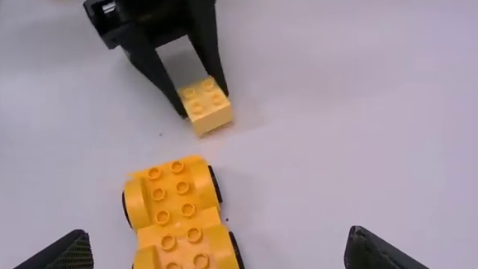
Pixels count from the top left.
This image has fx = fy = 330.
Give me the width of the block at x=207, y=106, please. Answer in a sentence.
The physical width of the block at x=207, y=106 comes out to 3.2 centimeters.
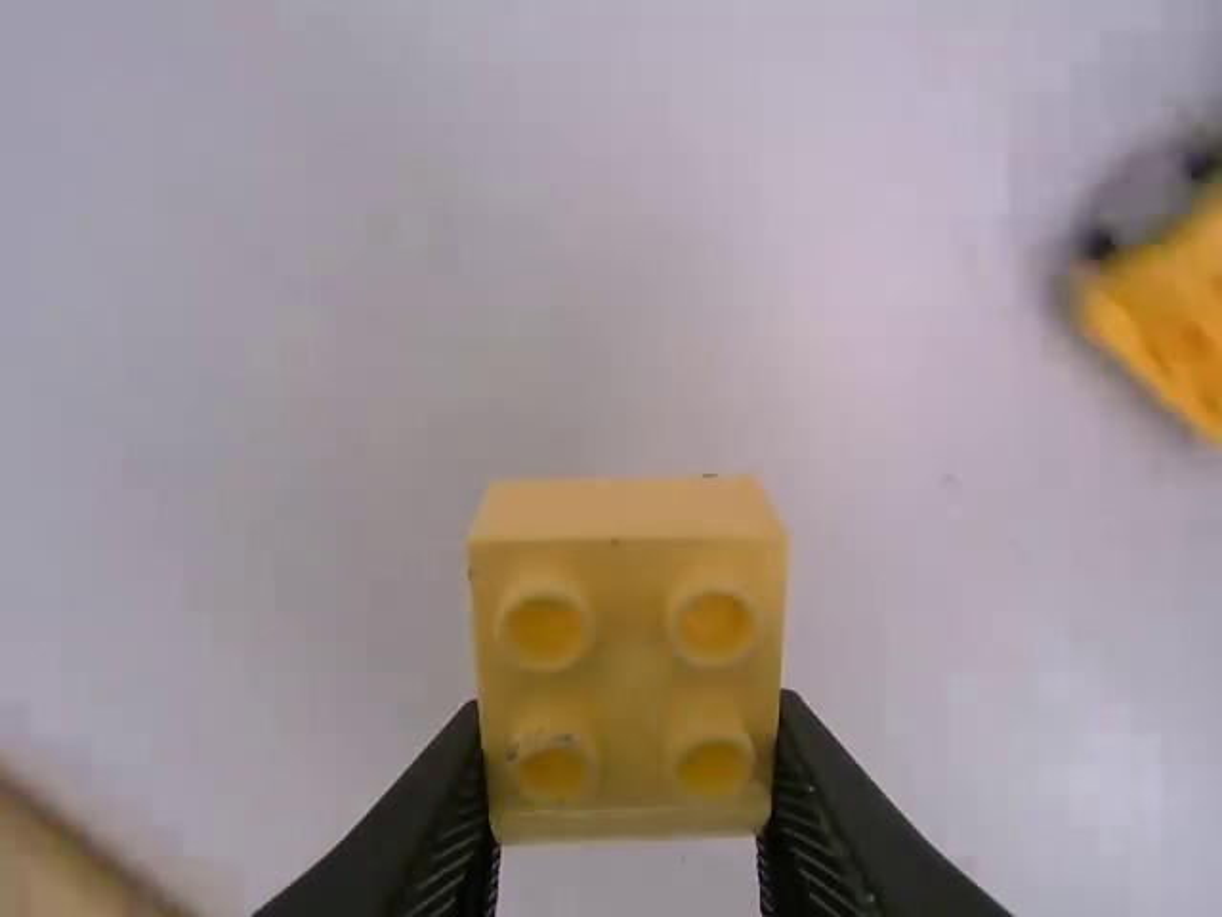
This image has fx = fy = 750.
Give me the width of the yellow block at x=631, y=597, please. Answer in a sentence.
The physical width of the yellow block at x=631, y=597 comes out to 3.3 centimeters.
